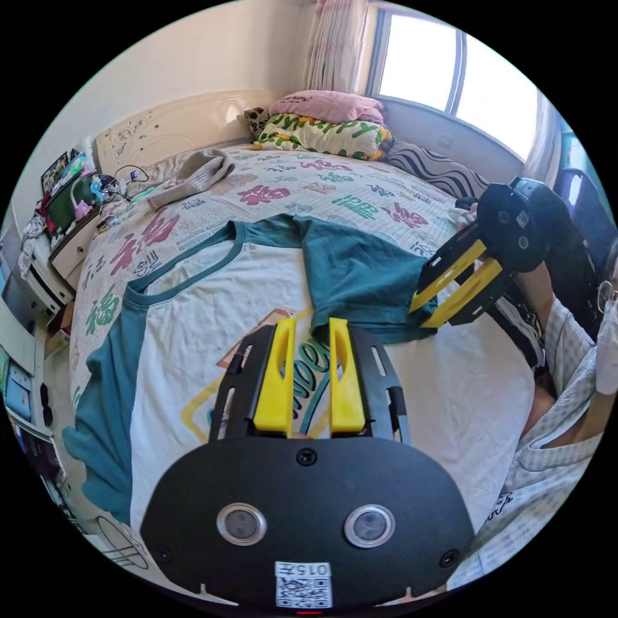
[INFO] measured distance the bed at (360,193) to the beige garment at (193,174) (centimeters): 53.0
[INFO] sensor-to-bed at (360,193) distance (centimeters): 45.0
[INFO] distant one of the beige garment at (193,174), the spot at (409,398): beige garment at (193,174)
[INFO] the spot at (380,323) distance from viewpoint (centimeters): 21.5
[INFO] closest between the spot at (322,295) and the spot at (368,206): spot at (322,295)
